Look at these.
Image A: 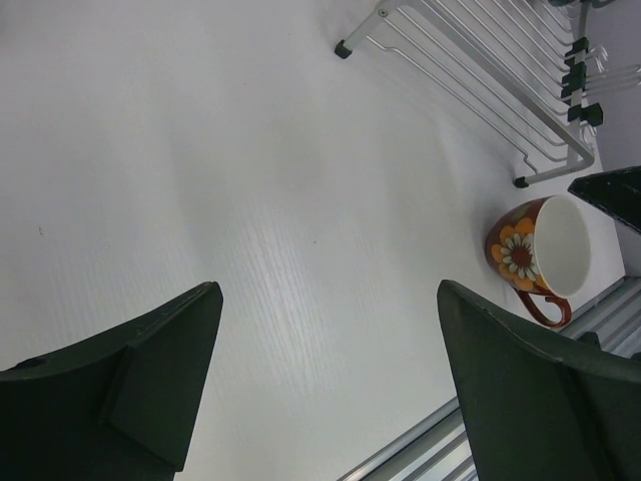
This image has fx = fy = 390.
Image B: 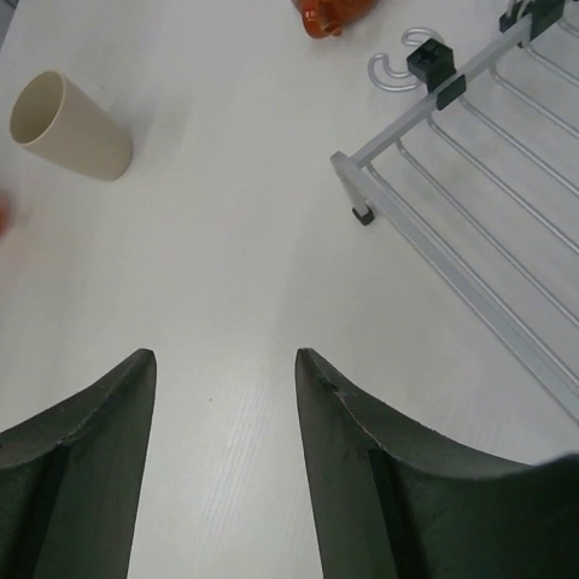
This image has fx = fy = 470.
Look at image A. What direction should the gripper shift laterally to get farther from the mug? left
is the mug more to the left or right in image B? left
